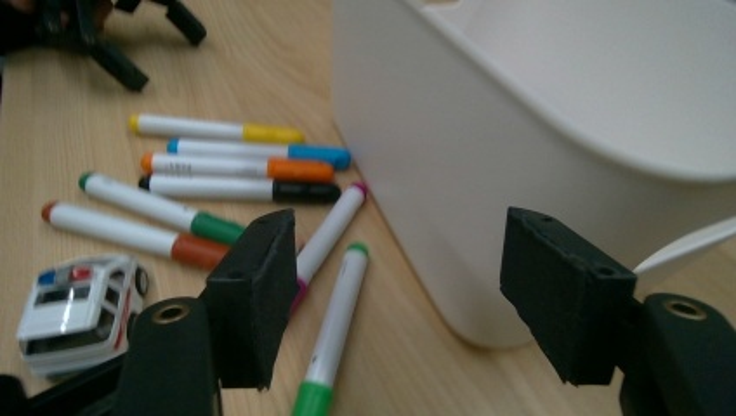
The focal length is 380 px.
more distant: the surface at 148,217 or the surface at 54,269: the surface at 148,217
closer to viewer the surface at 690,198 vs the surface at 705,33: the surface at 690,198
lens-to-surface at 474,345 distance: 215 millimetres
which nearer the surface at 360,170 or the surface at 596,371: the surface at 596,371
